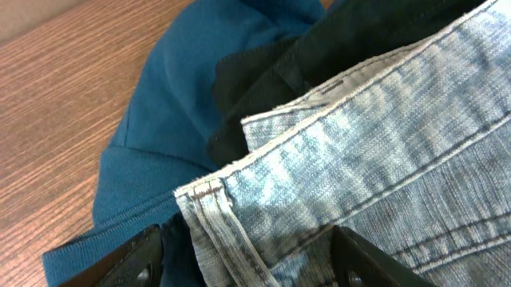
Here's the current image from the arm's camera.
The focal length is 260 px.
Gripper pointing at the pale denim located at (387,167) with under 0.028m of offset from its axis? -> No.
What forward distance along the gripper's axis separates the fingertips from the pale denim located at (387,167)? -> 0.9cm.
